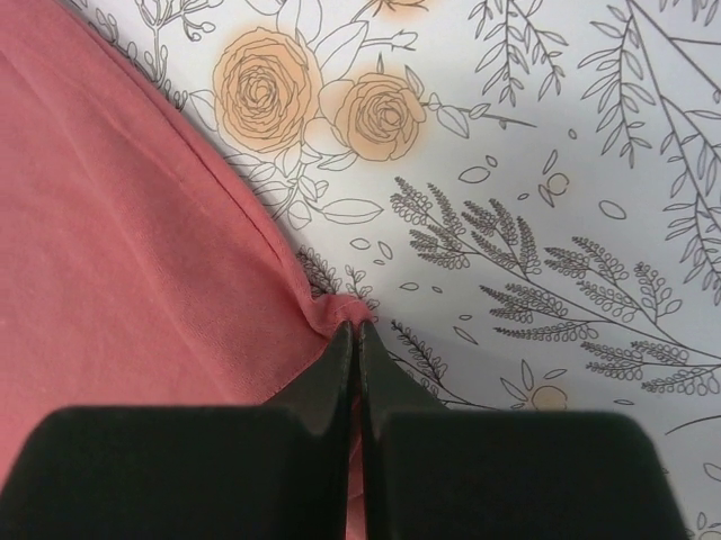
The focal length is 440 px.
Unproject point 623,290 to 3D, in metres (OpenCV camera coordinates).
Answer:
(0.076, 0.005, 0.127)

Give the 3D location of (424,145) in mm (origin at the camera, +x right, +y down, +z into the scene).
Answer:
(19, -39, 134)

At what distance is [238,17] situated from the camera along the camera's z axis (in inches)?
5.62

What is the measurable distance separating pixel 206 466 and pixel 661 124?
135mm

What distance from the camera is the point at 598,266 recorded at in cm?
12.7

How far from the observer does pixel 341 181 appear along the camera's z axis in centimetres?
14.4

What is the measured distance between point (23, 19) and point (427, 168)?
0.153 meters

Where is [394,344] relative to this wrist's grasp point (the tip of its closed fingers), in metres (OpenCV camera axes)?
(0.013, 0.005, 0.002)

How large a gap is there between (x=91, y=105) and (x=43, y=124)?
31 mm

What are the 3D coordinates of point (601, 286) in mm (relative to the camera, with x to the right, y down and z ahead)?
(70, 3, 128)

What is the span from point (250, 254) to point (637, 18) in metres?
0.132

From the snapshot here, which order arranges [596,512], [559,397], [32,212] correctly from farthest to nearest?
[32,212], [559,397], [596,512]

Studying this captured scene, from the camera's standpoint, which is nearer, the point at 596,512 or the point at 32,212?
the point at 596,512

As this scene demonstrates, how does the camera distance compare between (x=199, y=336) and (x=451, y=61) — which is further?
(x=199, y=336)

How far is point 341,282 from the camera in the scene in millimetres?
152

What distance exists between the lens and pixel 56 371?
19.8cm

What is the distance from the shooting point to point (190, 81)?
0.152 metres

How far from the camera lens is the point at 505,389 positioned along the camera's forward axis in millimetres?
143

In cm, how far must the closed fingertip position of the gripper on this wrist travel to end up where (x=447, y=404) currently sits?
4.0

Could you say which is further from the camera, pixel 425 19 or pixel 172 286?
pixel 172 286

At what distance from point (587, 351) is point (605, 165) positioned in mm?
55

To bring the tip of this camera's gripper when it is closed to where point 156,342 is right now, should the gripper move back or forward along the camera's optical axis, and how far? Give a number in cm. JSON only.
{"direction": "forward", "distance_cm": 3.0}

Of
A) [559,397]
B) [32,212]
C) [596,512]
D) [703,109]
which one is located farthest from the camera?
[32,212]

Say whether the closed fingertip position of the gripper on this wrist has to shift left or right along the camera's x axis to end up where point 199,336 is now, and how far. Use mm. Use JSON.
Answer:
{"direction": "left", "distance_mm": 57}

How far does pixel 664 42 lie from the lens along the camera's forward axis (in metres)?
0.112

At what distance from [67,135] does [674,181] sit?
19.9 cm

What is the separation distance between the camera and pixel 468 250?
13.7cm
